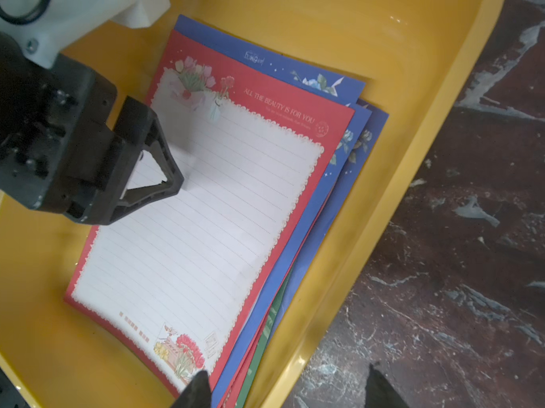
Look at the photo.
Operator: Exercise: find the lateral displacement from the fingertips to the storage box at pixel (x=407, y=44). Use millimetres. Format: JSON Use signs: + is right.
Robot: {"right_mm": 78}
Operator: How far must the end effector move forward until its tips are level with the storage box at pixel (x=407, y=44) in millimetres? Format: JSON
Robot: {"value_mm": 146}
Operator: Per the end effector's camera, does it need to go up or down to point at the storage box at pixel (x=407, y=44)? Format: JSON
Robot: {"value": "up"}
